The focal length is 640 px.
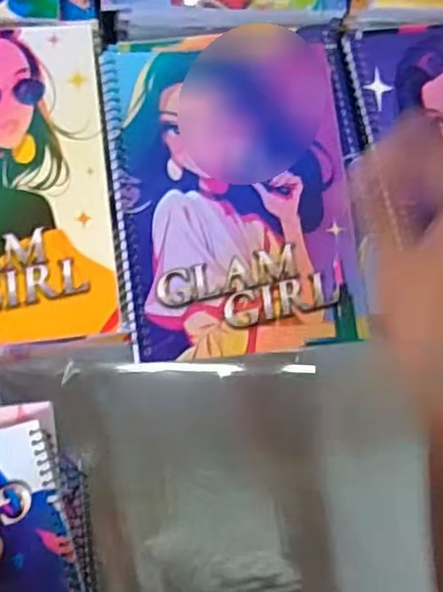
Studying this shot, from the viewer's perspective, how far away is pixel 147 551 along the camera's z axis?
42.2cm

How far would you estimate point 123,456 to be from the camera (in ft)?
1.427

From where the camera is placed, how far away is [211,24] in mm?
443

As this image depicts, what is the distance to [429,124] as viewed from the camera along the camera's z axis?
458 mm

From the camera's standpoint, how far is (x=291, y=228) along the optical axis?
0.419 metres

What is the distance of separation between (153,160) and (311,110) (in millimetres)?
111

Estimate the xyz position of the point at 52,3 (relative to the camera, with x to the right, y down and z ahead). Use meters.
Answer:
(-0.109, -0.183, 0.414)

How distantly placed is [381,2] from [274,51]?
0.281 ft

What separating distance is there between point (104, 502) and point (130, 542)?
3.3 cm

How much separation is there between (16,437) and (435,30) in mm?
386

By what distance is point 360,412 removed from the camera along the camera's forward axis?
0.468 metres

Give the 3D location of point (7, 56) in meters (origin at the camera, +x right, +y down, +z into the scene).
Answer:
(-0.135, -0.148, 0.400)

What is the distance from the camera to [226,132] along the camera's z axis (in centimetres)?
42.3

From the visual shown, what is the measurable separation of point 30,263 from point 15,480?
131 millimetres

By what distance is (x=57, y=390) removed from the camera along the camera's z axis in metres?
0.430

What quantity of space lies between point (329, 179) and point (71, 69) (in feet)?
0.580

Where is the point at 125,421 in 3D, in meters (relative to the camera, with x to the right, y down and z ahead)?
(-0.069, 0.089, 0.439)

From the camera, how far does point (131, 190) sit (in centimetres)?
39.6
